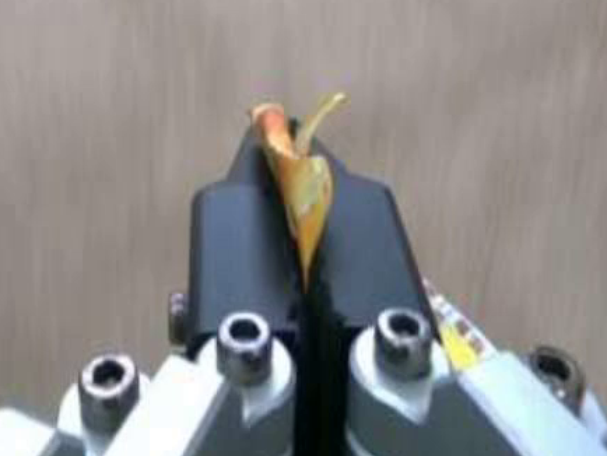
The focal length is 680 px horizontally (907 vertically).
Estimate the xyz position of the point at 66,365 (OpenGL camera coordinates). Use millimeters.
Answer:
(-137, -59, -376)

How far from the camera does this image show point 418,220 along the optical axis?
1.538 ft

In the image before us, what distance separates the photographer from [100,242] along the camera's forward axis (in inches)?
16.70

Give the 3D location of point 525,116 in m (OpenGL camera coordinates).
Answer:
(0.168, 0.065, -0.538)

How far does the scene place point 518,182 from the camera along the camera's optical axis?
50.0cm

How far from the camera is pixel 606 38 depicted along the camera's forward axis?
0.607m

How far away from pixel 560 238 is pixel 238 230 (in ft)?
1.319

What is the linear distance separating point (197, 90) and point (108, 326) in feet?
0.576

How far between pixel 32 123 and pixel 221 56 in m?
0.154

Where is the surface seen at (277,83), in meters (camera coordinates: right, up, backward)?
(-0.022, 0.086, -0.526)

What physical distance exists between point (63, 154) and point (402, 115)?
254 millimetres

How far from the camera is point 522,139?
52.4cm

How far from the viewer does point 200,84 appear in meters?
0.514

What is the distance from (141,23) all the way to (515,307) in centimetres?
33.3

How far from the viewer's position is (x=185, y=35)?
0.546 m

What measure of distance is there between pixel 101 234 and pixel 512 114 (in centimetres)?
32.0

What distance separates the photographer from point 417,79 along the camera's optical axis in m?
0.548

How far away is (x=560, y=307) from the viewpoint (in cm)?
44.4
